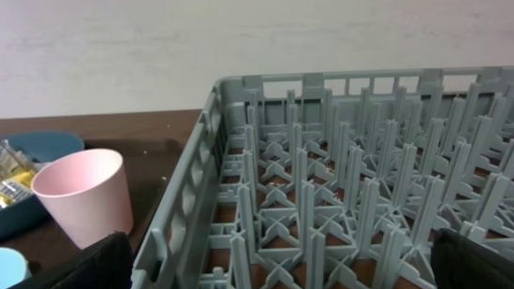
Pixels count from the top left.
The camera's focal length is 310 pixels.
### Measure the gap from the fingertips to the pale pink cup.
9.2 inches

